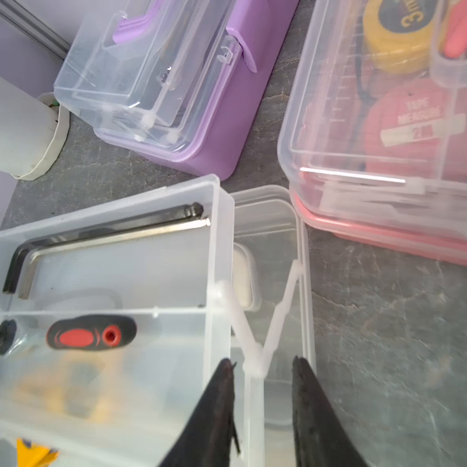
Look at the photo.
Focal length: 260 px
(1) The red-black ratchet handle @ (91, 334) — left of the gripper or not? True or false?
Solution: True.
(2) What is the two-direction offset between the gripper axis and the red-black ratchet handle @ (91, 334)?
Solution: 0.094 m left and 0.026 m down.
